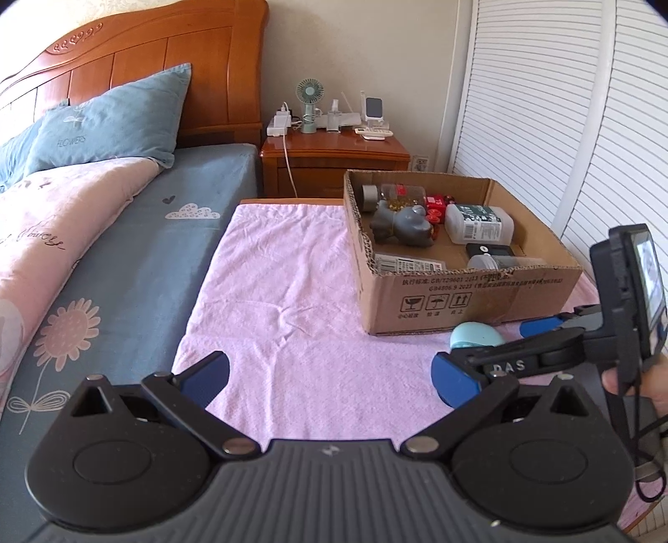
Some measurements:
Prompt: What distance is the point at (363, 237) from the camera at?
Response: Roughly 278 mm from the viewpoint.

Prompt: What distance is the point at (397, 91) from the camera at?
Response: Roughly 1105 mm from the viewpoint.

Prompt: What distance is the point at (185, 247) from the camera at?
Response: Roughly 528 mm from the viewpoint.

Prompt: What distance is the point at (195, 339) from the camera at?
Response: Roughly 274 mm from the viewpoint.

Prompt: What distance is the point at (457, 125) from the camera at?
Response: Roughly 1165 mm from the viewpoint.

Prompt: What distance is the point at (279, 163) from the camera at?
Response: Roughly 895 mm from the viewpoint.

